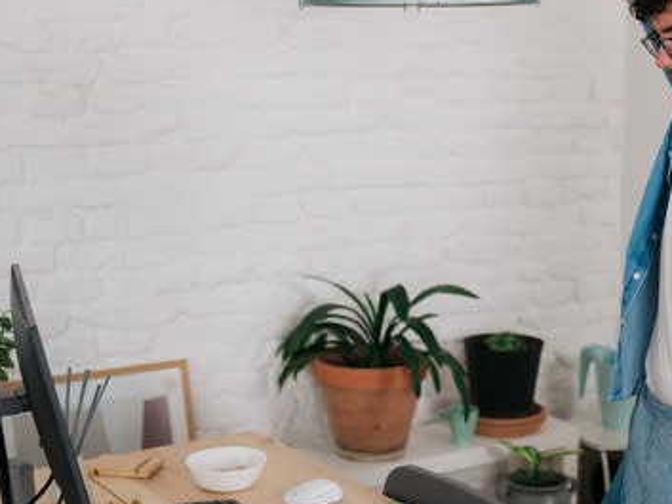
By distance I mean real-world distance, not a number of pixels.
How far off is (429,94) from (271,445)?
133 cm

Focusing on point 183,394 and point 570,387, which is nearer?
point 183,394

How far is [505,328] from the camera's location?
380cm

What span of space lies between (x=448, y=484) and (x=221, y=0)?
5.15 ft

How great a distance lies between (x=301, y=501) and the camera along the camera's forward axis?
2.20m

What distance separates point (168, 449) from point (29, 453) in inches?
23.1

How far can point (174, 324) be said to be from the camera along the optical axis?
10.8 ft

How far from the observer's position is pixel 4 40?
301 centimetres

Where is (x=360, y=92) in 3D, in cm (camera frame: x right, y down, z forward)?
(7, -44, 345)

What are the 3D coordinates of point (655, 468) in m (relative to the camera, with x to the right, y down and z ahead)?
(0.52, 0.35, 1.97)

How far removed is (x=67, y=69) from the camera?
10.1ft

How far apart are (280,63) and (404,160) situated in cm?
47

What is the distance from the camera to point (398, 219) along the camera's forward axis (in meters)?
3.57

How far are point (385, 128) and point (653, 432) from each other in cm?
170

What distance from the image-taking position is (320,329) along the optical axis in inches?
134

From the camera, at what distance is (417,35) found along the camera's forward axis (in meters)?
3.51

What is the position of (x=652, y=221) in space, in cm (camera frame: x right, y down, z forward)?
(54, -5, 210)

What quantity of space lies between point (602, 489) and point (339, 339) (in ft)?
2.97

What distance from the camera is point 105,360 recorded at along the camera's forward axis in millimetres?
3205

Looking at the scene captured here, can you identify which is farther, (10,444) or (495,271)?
(495,271)
